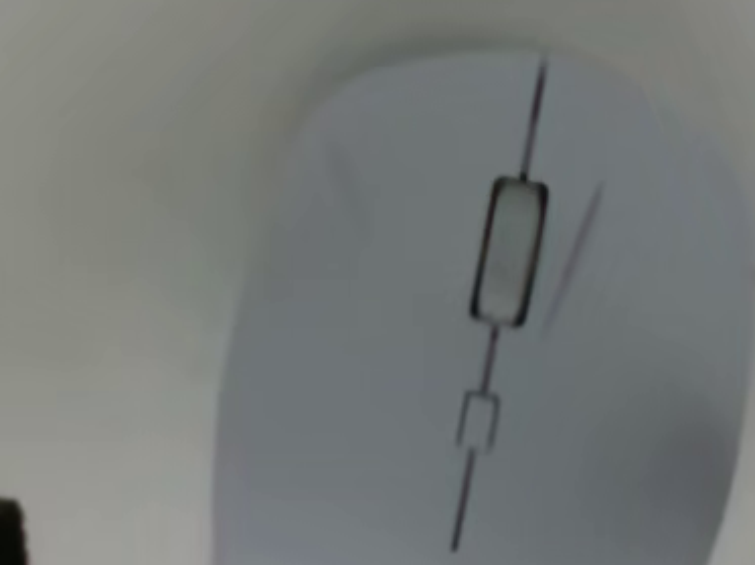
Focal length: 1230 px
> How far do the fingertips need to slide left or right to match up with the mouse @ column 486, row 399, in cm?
1.2 cm to the right
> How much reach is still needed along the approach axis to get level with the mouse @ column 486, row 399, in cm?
about 3.8 cm
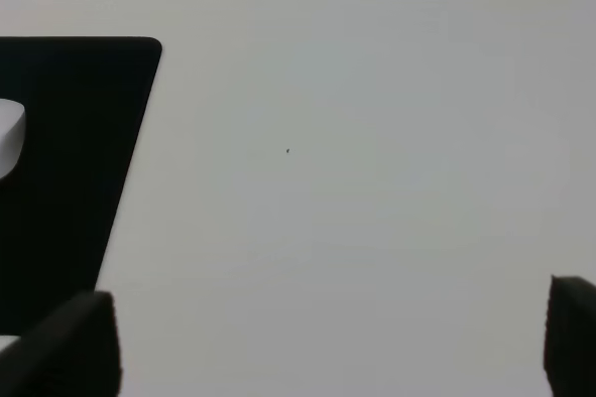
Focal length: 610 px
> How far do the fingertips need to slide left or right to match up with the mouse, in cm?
22.9 cm to the left
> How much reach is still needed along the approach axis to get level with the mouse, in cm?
about 35.1 cm
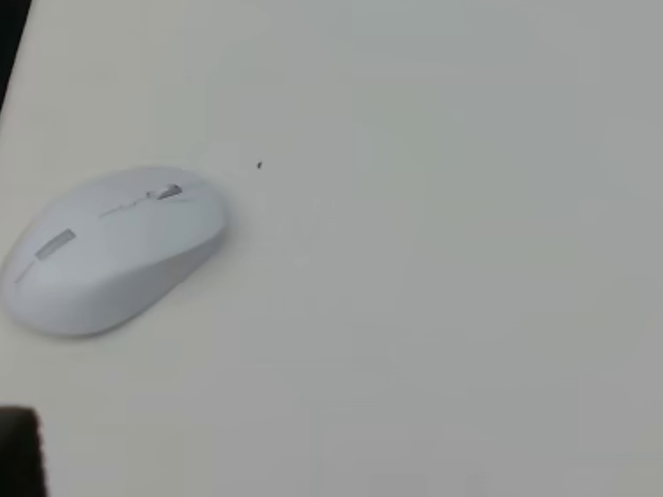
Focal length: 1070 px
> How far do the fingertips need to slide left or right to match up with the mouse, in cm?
9.4 cm to the left
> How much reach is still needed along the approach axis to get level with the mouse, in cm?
about 30.7 cm
